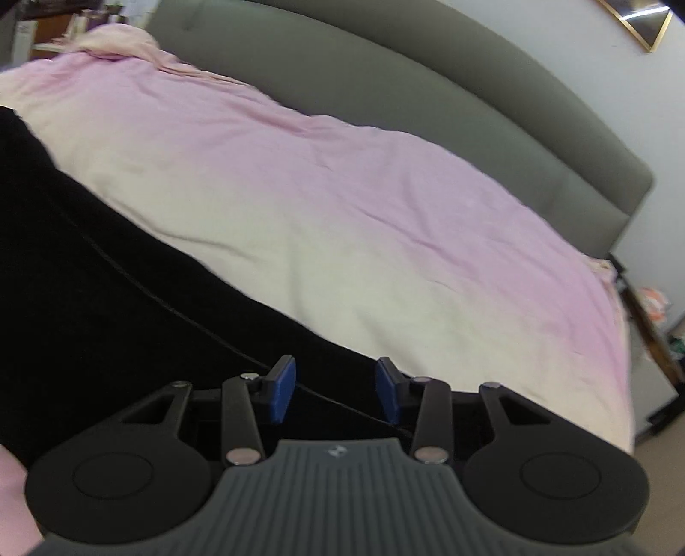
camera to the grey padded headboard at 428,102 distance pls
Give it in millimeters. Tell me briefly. The grey padded headboard at 428,102 appears at a camera distance of 724 mm.
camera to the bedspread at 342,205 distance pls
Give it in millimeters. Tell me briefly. The bedspread at 342,205 appears at a camera distance of 406 mm.
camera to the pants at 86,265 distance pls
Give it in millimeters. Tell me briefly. The pants at 86,265 appears at a camera distance of 207 mm.
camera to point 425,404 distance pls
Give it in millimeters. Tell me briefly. Point 425,404 appears at a camera distance of 77 mm.
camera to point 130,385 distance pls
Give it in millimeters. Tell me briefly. Point 130,385 appears at a camera distance of 169 mm.
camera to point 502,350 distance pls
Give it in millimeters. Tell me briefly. Point 502,350 appears at a camera distance of 301 mm.
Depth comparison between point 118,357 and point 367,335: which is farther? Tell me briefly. Comparing how far point 118,357 and point 367,335 are from the camera, the farther is point 367,335.
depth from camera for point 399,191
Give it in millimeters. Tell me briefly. The camera sees point 399,191 at a depth of 474 mm.
